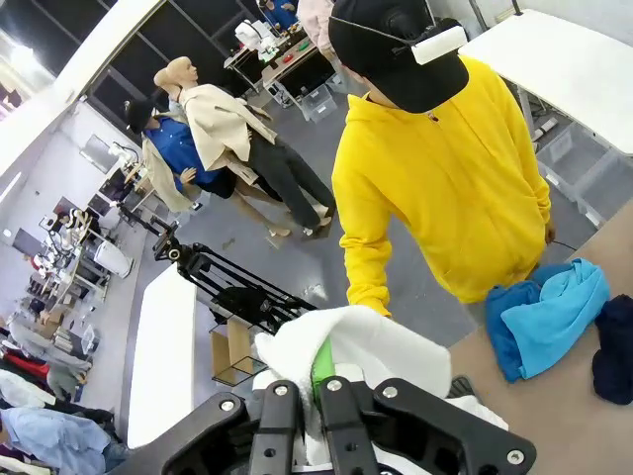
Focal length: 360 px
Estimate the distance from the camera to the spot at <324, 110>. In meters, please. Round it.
3.7

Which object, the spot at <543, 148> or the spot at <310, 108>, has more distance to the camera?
spot at <310, 108>

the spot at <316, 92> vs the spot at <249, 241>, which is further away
spot at <316, 92>

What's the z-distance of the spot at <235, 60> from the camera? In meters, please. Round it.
4.2

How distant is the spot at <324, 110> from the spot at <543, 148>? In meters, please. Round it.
2.6

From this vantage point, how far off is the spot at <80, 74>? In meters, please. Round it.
4.2

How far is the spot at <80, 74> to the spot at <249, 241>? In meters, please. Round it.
4.1

